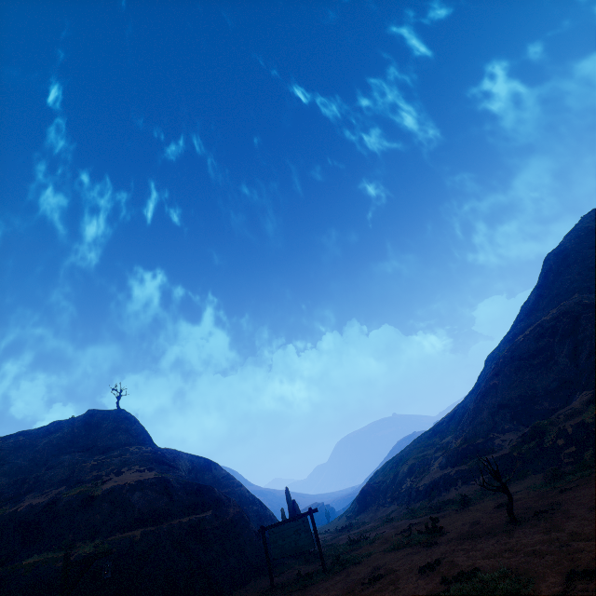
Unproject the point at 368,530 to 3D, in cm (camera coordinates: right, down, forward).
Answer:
(524, 1731, 2220)

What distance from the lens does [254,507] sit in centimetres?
3488

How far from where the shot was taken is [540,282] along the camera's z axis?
130ft

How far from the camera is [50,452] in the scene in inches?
1252

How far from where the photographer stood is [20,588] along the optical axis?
1130cm

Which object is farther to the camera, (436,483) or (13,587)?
(436,483)

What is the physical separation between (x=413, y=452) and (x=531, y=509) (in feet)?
128

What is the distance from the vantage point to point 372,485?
40.9 meters

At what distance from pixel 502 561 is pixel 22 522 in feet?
76.1

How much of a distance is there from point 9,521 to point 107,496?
197 inches

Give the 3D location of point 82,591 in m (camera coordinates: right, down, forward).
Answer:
(-8.38, 11.42, 11.58)

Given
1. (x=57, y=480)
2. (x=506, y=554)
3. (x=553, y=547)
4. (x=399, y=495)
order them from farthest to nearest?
(x=399, y=495) > (x=57, y=480) > (x=506, y=554) > (x=553, y=547)

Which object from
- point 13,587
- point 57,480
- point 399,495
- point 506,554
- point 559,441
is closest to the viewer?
point 506,554

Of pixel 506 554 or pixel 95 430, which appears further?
pixel 95 430

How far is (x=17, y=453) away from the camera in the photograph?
106ft

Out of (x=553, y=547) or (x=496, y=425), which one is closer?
(x=553, y=547)

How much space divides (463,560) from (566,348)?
24.0 m

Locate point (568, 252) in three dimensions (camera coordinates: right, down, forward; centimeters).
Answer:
(3416, -570, 3762)

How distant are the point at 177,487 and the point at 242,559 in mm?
6409

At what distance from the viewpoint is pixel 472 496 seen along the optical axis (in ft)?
62.1

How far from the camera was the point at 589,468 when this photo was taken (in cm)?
1319

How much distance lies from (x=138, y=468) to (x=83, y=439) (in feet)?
53.5

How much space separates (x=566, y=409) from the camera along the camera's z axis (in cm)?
1938
